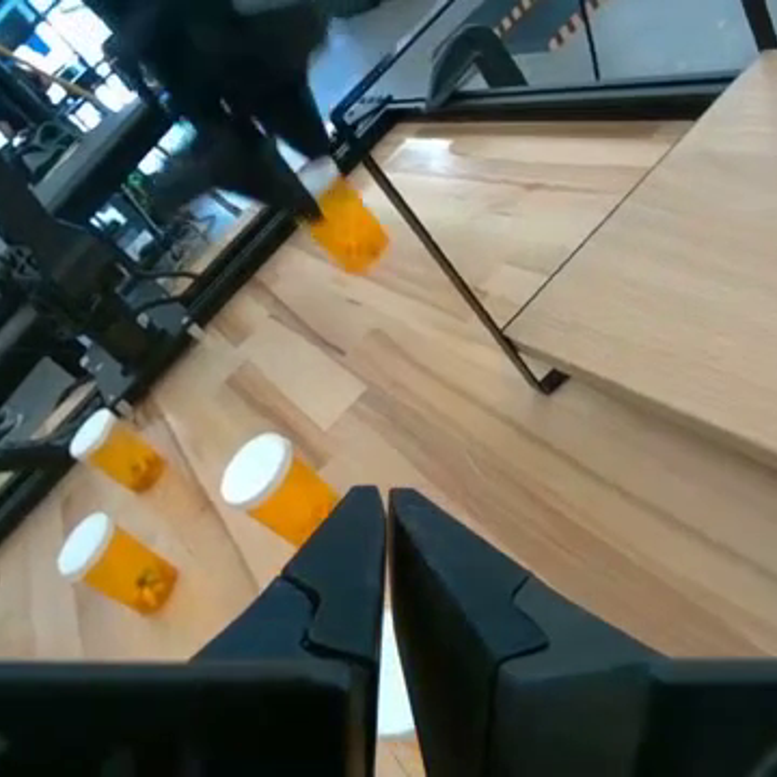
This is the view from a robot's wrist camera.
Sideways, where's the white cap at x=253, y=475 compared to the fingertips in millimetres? The sideways correction needed to align the end effector with the white cap at x=253, y=475 is 48 mm to the left.
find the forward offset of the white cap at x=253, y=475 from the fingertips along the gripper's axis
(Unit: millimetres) Looking down the gripper's axis, the fingertips are behind the white cap at x=253, y=475 by 234 mm.
